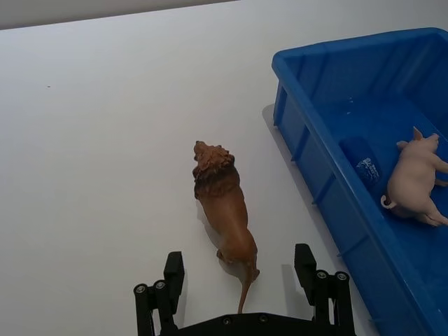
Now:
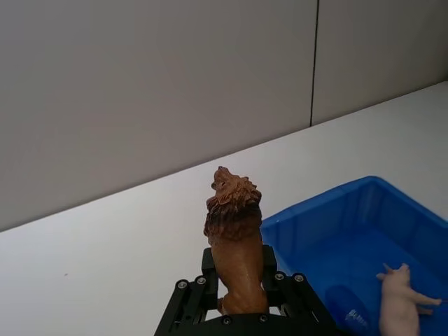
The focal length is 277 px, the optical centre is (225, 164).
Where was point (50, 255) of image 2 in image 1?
[33, 64]
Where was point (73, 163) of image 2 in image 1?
out of view
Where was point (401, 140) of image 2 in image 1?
out of view
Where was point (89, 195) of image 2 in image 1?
[81, 11]
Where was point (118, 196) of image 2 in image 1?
[116, 18]
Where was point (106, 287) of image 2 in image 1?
[94, 103]
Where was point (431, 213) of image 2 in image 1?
out of view
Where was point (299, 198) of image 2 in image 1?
hidden
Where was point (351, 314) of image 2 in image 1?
[364, 162]
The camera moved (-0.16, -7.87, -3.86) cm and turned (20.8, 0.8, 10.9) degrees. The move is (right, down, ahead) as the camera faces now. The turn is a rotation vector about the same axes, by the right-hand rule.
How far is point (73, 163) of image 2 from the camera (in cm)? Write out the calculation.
In image 1: out of view, so can't triangulate
Depth by eye ≈ 43.9 cm
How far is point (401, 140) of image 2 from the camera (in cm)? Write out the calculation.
In image 1: out of view, so can't triangulate
Depth by eye ≈ 52.4 cm
